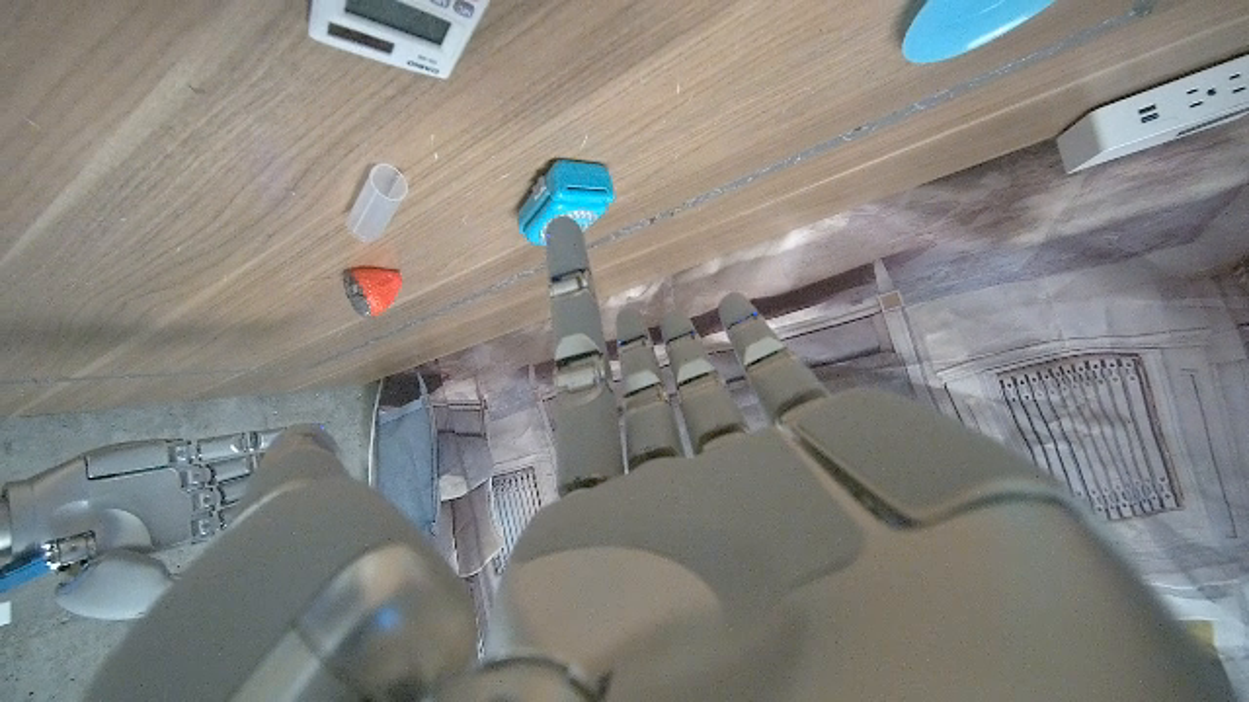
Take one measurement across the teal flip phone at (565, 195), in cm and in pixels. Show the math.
Actual size ~ 8.0 cm
Edge pixels: (516, 214), (611, 178)
Size in the image = sqrt((611 - 516)**2 + (214 - 178)**2) = 102 px
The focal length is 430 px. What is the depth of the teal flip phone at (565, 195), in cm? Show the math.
Distance = focal length * actual size / size in the image = 430 * 8.0 / 102 = 33.7 cm
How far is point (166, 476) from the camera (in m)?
0.377
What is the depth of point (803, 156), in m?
0.406
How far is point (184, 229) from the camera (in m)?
0.282
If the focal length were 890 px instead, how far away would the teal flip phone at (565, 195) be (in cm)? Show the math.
Distance = focal length * actual size / size in the image = 890 * 8.0 / 102 = 69.8 cm
